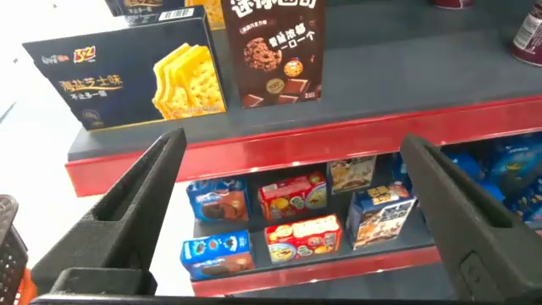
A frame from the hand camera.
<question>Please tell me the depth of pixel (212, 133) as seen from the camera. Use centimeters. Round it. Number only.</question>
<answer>29</answer>
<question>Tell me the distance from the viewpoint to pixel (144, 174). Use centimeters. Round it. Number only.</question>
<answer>10</answer>
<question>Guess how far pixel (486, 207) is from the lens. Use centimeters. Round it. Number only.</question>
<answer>8</answer>
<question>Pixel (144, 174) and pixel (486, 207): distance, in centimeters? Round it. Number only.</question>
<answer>11</answer>
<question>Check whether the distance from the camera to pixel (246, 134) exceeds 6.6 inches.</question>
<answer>Yes</answer>
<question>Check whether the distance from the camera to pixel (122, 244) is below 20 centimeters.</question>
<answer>Yes</answer>
